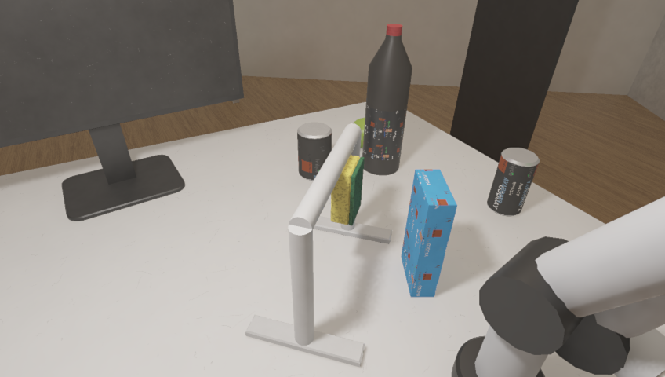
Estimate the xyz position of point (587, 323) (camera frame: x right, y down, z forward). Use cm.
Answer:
(25.6, 13.5, 38.8)

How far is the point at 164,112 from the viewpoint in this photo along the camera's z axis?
793mm

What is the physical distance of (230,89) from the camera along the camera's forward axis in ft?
2.783

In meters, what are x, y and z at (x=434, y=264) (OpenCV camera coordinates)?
(0.145, 0.108, 0.552)

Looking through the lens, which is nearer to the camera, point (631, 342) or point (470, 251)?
point (631, 342)

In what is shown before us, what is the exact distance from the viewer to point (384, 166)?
2.834 feet

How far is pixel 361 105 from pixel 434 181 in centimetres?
72.1

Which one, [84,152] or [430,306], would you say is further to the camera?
[84,152]

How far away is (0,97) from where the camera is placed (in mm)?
634

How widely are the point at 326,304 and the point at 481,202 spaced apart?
412 millimetres

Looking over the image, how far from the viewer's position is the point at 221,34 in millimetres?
780

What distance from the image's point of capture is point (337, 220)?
55.9cm

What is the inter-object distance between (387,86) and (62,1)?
56.6 centimetres

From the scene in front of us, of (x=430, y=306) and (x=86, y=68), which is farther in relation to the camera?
(x=86, y=68)

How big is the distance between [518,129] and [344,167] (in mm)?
1958

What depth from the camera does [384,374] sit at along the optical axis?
490mm

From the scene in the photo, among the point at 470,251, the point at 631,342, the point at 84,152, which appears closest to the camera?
the point at 631,342

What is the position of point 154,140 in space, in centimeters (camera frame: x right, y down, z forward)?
(-121.9, -32.6, 265.6)

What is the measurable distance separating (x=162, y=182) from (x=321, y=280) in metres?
0.427

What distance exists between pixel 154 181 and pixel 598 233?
783mm

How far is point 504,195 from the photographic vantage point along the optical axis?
738 mm

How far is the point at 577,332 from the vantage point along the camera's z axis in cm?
40.0

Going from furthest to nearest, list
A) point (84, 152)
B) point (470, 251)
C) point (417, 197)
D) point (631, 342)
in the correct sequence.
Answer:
point (84, 152), point (470, 251), point (417, 197), point (631, 342)
